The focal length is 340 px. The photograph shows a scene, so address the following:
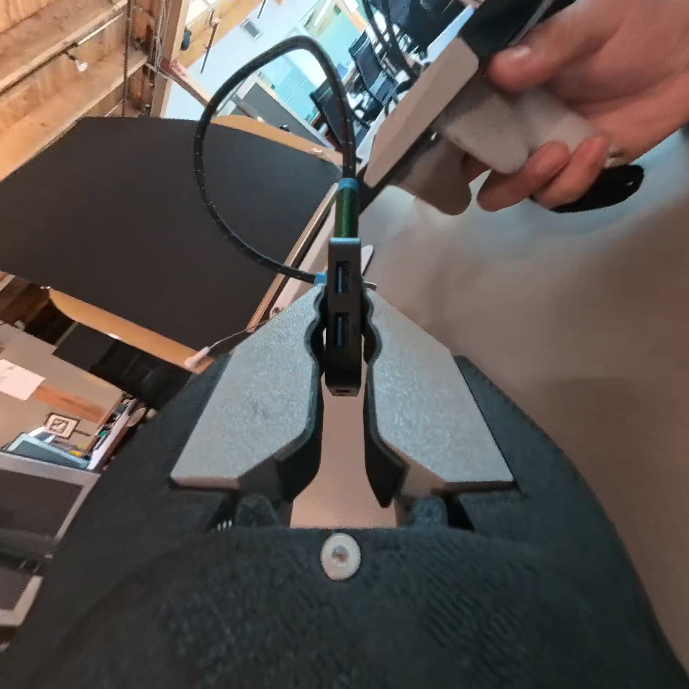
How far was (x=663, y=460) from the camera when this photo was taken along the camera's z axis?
136 millimetres

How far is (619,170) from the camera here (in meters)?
0.170

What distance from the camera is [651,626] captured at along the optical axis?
0.163 ft

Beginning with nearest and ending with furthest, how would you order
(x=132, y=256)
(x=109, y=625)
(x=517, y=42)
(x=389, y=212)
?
1. (x=109, y=625)
2. (x=517, y=42)
3. (x=132, y=256)
4. (x=389, y=212)

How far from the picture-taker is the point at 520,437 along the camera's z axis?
7.4cm

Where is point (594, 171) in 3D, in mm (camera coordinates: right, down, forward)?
(124, -86, 162)

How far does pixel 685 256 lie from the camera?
0.542 feet

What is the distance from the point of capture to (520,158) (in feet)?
0.480

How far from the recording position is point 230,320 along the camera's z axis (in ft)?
1.050

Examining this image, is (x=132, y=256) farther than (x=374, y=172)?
Yes

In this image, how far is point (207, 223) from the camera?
14.21 inches

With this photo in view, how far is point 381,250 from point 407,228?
0.046 meters

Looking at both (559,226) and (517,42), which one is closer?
(517,42)

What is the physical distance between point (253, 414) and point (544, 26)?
0.190 metres

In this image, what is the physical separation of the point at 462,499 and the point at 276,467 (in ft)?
0.116

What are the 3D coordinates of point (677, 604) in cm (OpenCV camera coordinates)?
(10.8, 8.4, 11.6)

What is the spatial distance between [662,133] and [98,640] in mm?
270

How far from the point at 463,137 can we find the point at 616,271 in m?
0.123

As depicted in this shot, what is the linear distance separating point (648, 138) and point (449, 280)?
0.510ft

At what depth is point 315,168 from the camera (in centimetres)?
40.6

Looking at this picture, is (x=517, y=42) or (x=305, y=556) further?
(x=517, y=42)

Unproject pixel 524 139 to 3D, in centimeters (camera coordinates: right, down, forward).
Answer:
(8.9, -10.2, 16.0)

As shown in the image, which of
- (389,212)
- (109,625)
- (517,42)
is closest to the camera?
(109,625)
